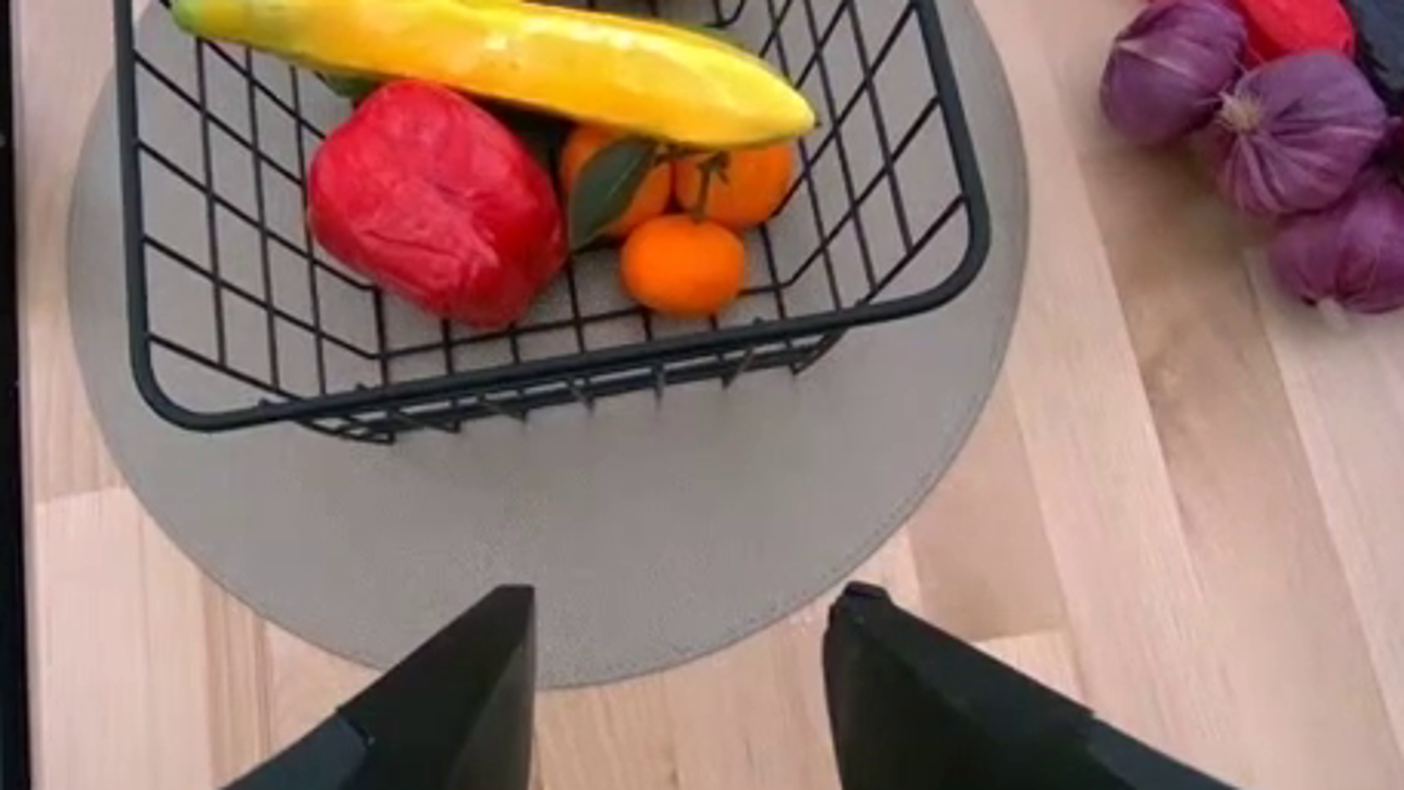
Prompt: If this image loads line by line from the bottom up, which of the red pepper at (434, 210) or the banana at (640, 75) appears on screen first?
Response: the red pepper

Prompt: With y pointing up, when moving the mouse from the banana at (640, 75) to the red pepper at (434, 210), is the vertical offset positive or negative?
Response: negative

